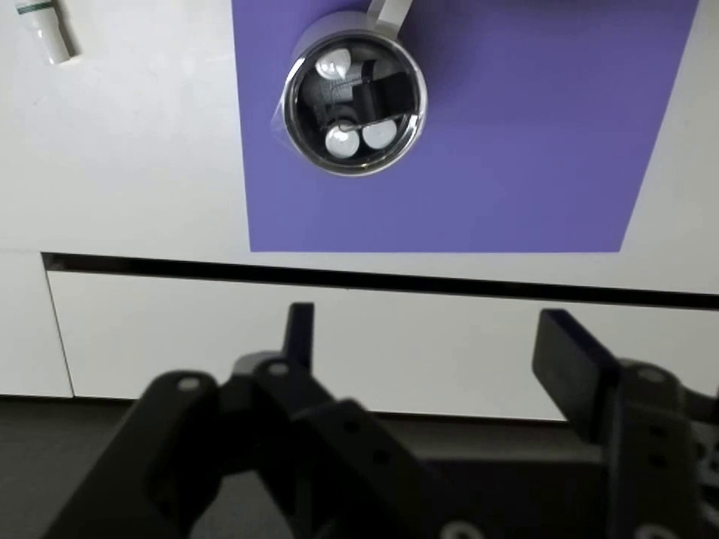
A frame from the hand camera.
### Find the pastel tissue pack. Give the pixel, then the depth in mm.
No pastel tissue pack in view, so I can't say.

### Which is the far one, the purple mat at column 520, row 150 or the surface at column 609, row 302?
The surface at column 609, row 302

